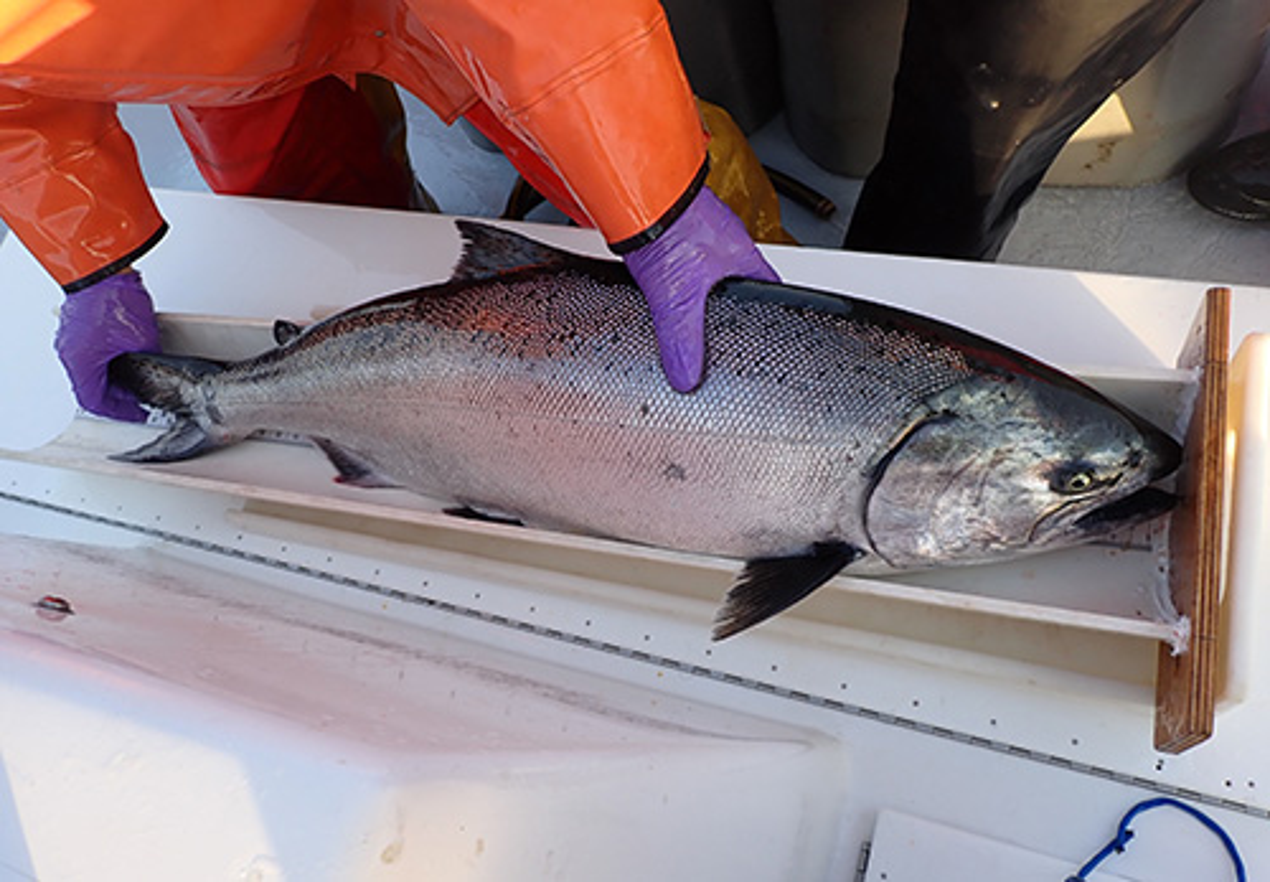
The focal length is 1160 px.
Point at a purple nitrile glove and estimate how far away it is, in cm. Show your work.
Position in the image: (692, 280)
Edge pixels: (666, 377), (717, 196)
Size in the image = √((717 − 666)² + (377 − 196)²) = 188 px
Physical size ≈ 13.1 cm
Depth = focal length × physical size ÷ size in the image = 1160 × 13.1 ÷ 188 = 80.8 cm
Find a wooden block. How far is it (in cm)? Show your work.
Position in the image: (1197, 537)
Edge pixels: (1182, 751), (1217, 288)
Size in the image = √((1217 − 1182)² + (751 − 288)²) = 464 px
Physical size ≈ 29.6 cm
Depth = focal length × physical size ÷ size in the image = 1160 × 29.6 ÷ 464 = 74.0 cm
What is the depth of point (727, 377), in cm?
81.7
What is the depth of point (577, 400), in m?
0.846
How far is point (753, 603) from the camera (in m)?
0.818
